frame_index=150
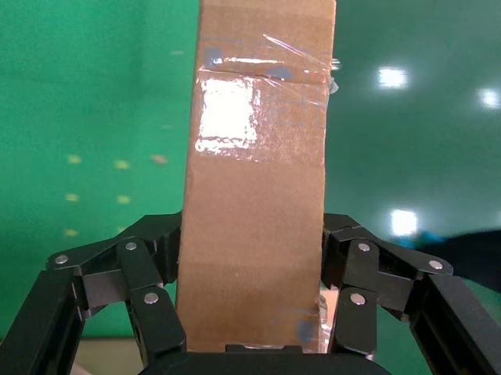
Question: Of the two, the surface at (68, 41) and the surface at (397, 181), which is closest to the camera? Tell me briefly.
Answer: The surface at (68, 41), it seems.

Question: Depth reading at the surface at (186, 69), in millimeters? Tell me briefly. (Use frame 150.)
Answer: Its depth is about 600mm.

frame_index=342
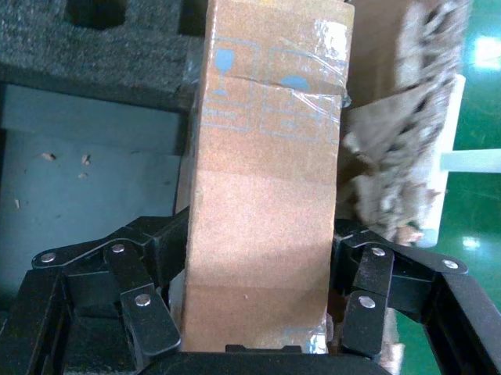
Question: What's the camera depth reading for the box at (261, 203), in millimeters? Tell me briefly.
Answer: The depth is 121mm.

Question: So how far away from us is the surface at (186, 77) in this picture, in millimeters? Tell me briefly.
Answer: Approximately 240mm.

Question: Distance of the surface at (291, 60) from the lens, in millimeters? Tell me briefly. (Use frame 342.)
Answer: Around 123mm.

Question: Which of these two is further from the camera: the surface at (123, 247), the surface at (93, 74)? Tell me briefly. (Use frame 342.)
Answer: The surface at (93, 74) sits farther back.

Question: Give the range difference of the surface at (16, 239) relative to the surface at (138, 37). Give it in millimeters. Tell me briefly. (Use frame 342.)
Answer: The surface at (16, 239) sits 86mm further back.

